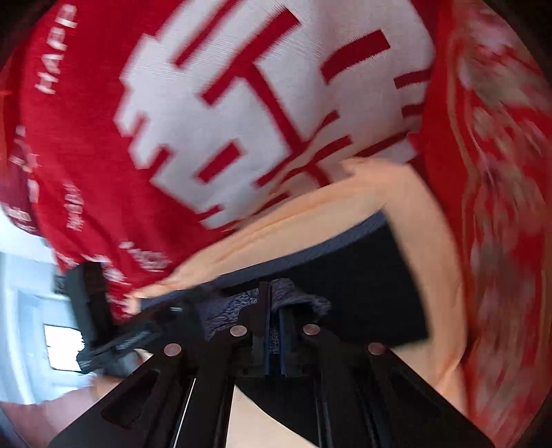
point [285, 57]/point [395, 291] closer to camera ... point [285, 57]
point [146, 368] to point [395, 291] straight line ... 203mm
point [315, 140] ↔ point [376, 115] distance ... 72mm
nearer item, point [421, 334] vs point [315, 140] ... point [421, 334]
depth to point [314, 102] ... 164mm
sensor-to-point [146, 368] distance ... 53mm
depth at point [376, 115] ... 171mm
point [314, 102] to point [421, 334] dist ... 237mm
